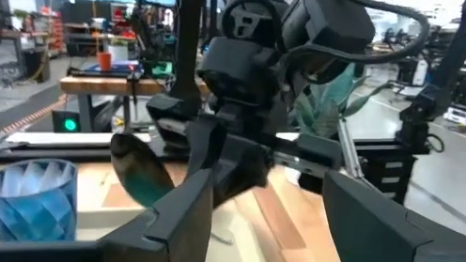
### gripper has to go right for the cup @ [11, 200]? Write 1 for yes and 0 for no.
0

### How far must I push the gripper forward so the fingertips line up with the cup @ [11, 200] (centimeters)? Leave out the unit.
15.2

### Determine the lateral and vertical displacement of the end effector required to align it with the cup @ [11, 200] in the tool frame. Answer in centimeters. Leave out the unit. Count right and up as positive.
[-23.8, -10.4]

